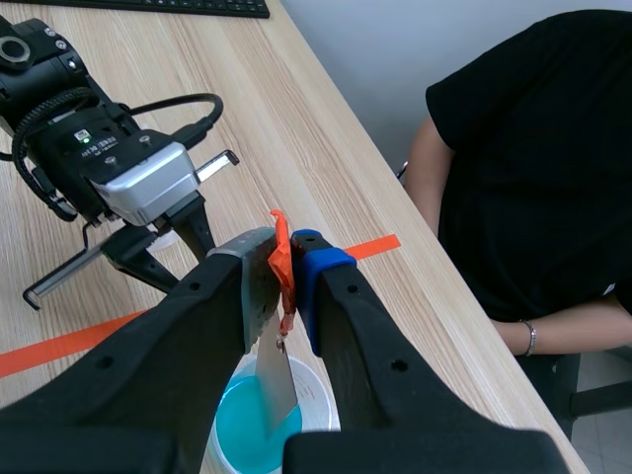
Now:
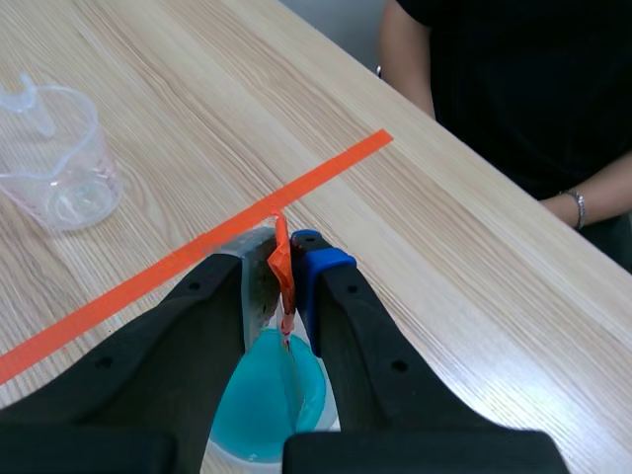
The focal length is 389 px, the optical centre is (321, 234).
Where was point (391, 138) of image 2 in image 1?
[399, 244]
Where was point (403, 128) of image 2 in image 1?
[410, 238]
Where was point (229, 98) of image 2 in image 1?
[283, 171]
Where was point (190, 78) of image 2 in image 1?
[256, 144]
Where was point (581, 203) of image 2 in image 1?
[533, 335]
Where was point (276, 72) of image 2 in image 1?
[324, 160]
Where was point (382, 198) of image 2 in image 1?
[378, 293]
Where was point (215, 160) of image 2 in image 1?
[259, 222]
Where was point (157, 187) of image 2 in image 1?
hidden
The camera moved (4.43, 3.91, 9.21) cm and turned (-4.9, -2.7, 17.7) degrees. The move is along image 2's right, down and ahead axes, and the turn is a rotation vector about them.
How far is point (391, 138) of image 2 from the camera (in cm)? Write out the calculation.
Same point in image 1: (399, 244)
Lens distortion: small
With the camera's turn undone = (399, 244) rotated by (4.9, 2.7, -17.7) degrees = (413, 184)
Disparity in y = 184 − 138 = 46 px
Pixels from centre = 184 − 234 = -50 px
Depth = (focal length × move down − pixels from centre × move ahead) / disparity = (389 × 3.91 − (-50) × 9.21) / 46 = (1520.99 − (-460.5)) / 46 = 1981.49 / 46 = 43.1 cm
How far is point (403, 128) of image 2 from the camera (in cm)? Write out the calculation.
Same point in image 1: (410, 238)
Lens distortion: small
With the camera's turn undone = (410, 238) rotated by (4.9, 2.7, -17.7) degrees = (422, 174)
Disparity in y = 174 − 128 = 46 px
Pixels from centre = 174 − 234 = -60 px
Depth = (focal length × move down − pixels from centre × move ahead) / disparity = (389 × 3.91 − (-60) × 9.21) / 46 = (1520.99 − (-552.6)) / 46 = 2073.59 / 46 = 45.1 cm
